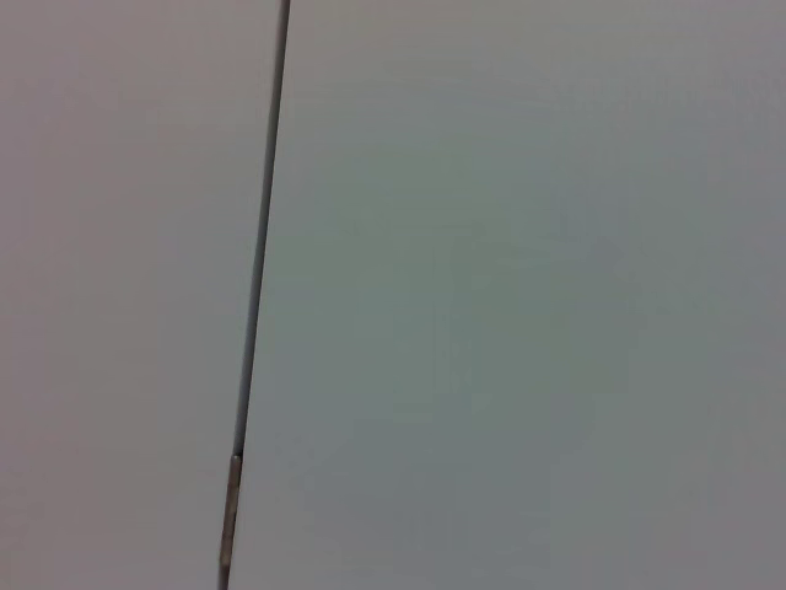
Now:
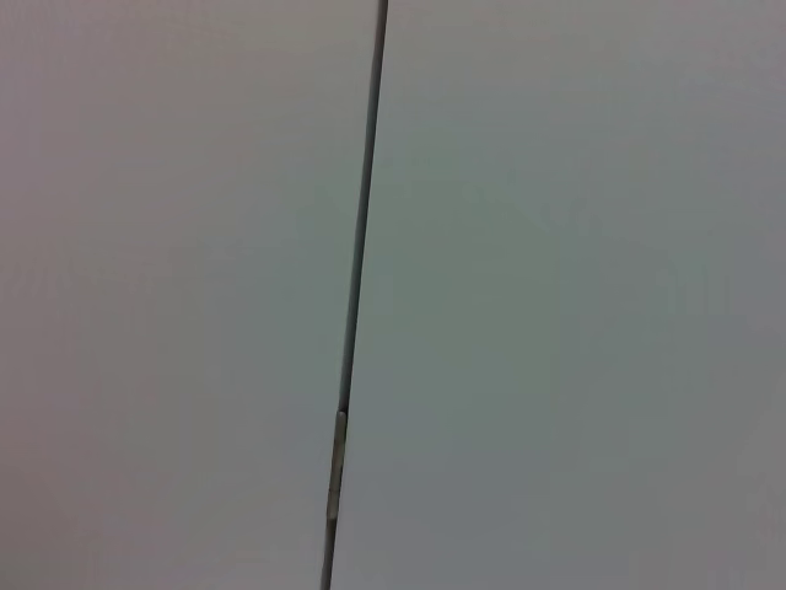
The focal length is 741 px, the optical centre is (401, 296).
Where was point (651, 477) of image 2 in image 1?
[537, 517]
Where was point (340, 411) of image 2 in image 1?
[235, 455]
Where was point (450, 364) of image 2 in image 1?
[345, 406]
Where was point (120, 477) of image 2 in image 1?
[8, 524]
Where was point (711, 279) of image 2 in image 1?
[590, 324]
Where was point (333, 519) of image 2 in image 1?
[226, 565]
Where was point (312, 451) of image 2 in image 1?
[206, 495]
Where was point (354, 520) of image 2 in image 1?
[247, 566]
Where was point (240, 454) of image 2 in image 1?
[131, 499]
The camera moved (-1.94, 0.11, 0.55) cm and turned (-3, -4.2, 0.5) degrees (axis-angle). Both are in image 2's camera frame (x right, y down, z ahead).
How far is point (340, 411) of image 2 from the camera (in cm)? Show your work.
Match in image 1: (235, 455)
Lens distortion: small
Without the rotation = (235, 455) rotated by (3, 4.2, -0.5) degrees = (294, 414)
Parallax in x = 294 - 340 = -46 px
Pixels from centre = 294 - 401 = -107 px
Depth = (focal length * move right - pixels from centre * move ahead) / parallax = (741 * (-1.94) - (-107) * 0.55) / (-46) = (-1437.54 - (-58.85)) / (-46) = -1378.69 / (-46) = 30.0 cm
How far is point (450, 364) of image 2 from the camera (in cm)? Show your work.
Match in image 1: (345, 406)
Lens distortion: small
Without the rotation = (345, 406) rotated by (3, 4.2, -0.5) degrees = (400, 367)
Parallax in x = 400 - 450 = -50 px
Pixels from centre = 400 - 401 = -1 px
Depth = (focal length * move right - pixels from centre * move ahead) / parallax = (741 * (-1.94) - (-1) * 0.55) / (-50) = (-1437.54 - (-0.55)) / (-50) = -1436.99 / (-50) = 28.7 cm
